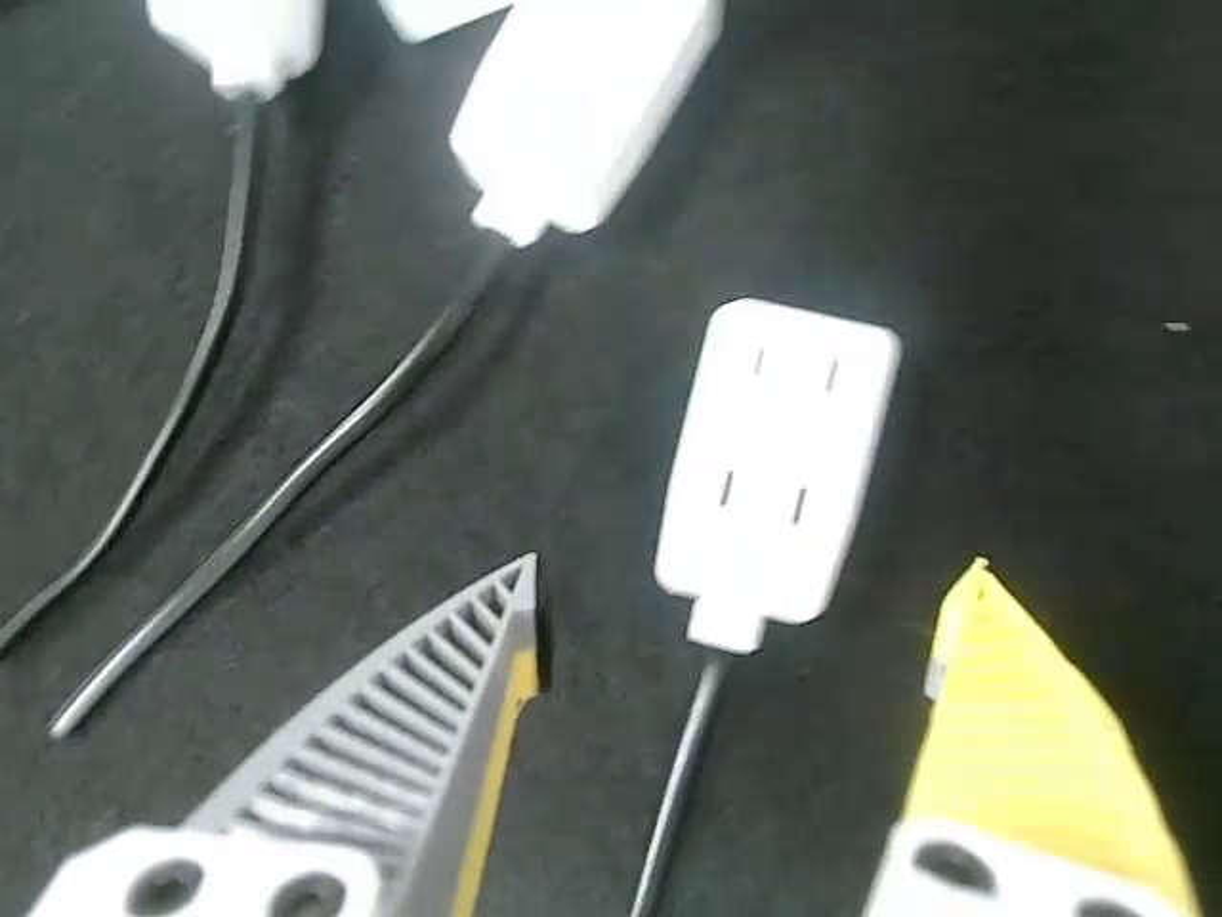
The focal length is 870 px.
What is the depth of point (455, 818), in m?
0.088
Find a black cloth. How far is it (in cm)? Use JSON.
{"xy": [986, 180], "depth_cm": 16.0}
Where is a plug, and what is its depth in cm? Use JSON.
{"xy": [791, 390], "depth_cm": 14.1}
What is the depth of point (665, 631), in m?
0.160
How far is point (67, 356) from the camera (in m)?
0.183
